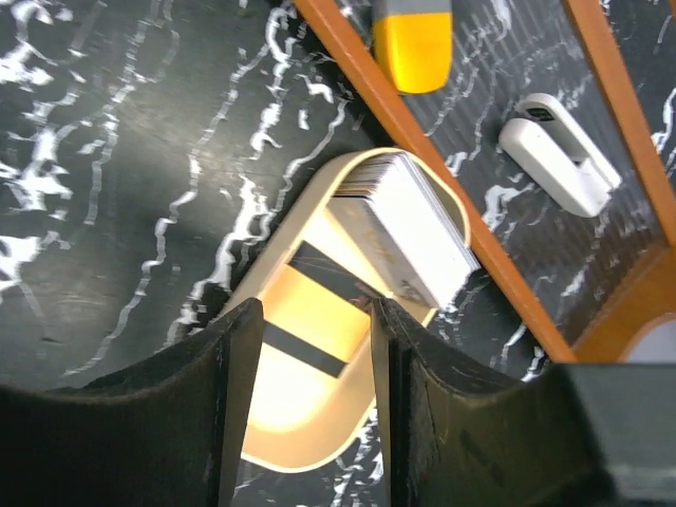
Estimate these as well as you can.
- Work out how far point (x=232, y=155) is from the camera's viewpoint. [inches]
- around 9.1 inches
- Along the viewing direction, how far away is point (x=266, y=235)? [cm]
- around 24.8 centimetres
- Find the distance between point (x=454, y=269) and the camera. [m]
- around 0.239 metres
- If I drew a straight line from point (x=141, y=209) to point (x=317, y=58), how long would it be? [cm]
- around 13.1 centimetres
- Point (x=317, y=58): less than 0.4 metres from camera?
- yes
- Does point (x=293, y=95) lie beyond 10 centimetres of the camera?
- yes
